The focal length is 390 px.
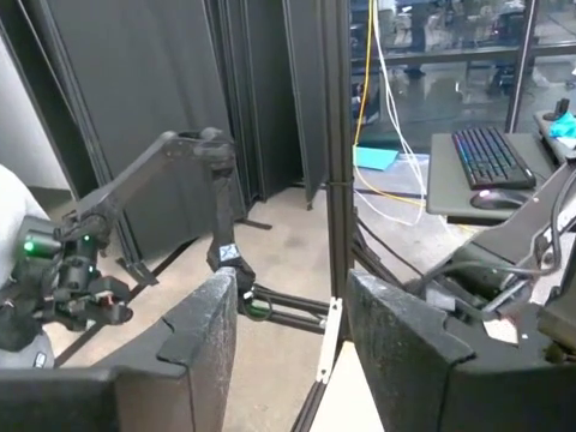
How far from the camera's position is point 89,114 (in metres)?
1.928

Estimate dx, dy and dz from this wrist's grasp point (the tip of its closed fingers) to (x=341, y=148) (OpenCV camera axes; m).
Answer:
(0.076, -0.120, 0.472)

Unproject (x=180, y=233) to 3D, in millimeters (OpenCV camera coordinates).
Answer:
(-750, 121, 2655)

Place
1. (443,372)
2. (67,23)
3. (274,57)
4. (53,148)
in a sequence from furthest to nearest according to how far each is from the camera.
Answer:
(274,57)
(53,148)
(67,23)
(443,372)

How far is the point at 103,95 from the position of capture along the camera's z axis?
6.372ft

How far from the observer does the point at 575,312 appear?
1.819 feet

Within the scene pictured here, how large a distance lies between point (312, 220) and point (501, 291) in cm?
246.5

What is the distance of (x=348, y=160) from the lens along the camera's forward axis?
0.595 metres

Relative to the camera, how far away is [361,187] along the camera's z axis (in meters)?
3.209

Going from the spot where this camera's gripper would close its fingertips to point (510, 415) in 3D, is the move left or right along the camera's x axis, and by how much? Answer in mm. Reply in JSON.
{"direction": "right", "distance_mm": 24}

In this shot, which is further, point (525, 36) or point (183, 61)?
point (525, 36)

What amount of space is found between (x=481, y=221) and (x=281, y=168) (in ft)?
7.094

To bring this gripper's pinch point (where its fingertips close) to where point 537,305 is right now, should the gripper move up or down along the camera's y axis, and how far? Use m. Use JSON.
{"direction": "down", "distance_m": 0.115}

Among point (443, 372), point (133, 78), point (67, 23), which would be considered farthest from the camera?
point (133, 78)

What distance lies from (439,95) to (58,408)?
381.4 centimetres

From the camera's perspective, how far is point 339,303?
28.60 inches

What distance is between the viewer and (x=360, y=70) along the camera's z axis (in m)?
3.280

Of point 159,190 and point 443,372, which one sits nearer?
point 443,372

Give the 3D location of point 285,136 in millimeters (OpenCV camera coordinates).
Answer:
(-26, -612, 2973)

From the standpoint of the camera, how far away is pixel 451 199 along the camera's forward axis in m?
1.104

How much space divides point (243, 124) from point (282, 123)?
1.231 ft

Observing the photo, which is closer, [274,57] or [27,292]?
[27,292]

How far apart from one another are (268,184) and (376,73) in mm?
1357

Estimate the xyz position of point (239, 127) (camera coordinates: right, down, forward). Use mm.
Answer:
(-334, -604, 2631)

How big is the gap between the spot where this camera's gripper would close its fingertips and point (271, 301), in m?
0.801

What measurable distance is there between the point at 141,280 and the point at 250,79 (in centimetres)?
148.4

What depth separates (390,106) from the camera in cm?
344.3
